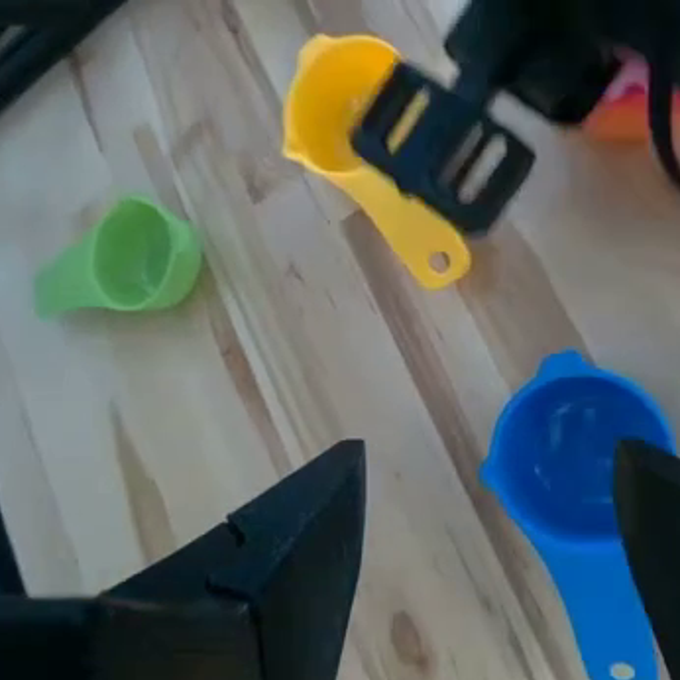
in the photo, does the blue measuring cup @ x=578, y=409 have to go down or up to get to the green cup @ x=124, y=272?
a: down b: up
b

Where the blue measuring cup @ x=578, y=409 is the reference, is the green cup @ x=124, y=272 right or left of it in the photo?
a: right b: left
b

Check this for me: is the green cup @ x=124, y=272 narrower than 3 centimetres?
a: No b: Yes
a

